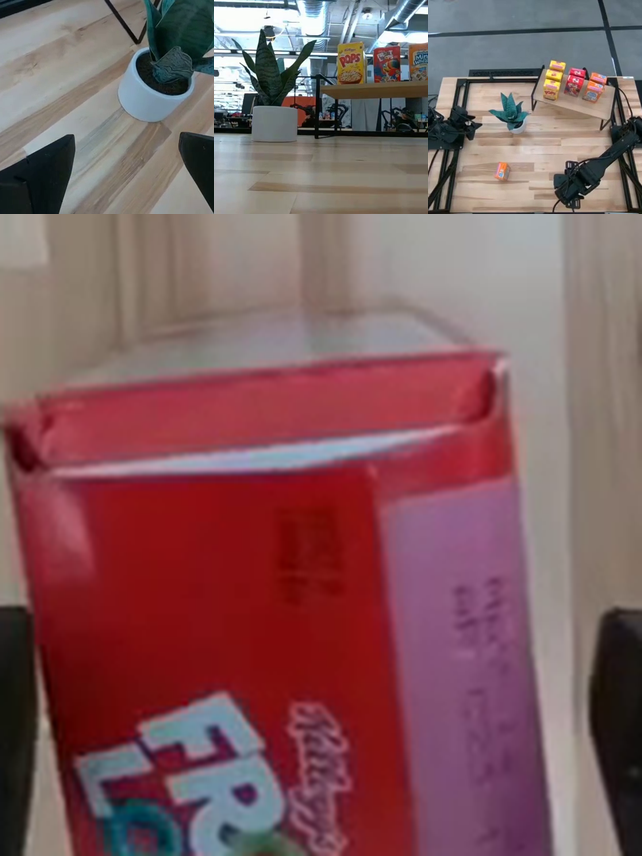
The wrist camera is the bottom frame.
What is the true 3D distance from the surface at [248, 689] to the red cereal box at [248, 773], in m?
0.007 m
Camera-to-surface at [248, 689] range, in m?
0.097 m
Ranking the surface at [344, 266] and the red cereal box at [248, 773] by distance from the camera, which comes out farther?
the surface at [344, 266]
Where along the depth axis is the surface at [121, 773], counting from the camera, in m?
0.100 m
